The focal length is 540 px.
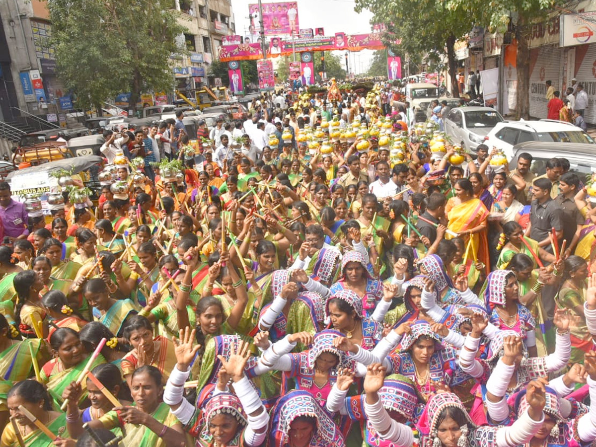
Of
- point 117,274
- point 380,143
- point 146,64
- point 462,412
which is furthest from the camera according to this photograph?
point 146,64

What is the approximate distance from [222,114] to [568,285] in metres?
18.9

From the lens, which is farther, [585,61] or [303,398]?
[585,61]

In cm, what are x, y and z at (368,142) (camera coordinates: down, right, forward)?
(-138, 120, 912)

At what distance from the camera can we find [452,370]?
3322mm

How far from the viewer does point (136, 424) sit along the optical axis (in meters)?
2.91

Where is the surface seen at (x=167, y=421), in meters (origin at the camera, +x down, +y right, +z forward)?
(1.12, -0.74, 3.03)

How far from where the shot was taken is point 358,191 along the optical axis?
700 centimetres

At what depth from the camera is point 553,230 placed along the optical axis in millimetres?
4617

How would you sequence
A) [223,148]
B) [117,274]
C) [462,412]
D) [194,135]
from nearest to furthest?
[462,412] < [117,274] < [223,148] < [194,135]

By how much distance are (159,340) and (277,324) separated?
2.79 feet

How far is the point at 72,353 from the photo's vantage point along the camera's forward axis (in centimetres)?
354

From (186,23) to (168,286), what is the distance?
4616cm

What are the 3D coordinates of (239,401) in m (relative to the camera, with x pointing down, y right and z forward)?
(0.95, -0.31, 2.85)

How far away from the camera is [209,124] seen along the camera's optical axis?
1973cm

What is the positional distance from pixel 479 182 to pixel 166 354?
3841 mm

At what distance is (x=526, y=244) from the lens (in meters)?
4.84

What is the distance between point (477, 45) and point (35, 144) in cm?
2070

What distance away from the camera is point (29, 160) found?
567 inches

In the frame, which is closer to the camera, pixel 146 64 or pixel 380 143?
pixel 380 143

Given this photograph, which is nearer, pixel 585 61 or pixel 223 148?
pixel 223 148

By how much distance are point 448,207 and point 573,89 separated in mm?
13927

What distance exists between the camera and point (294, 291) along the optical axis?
3650 millimetres
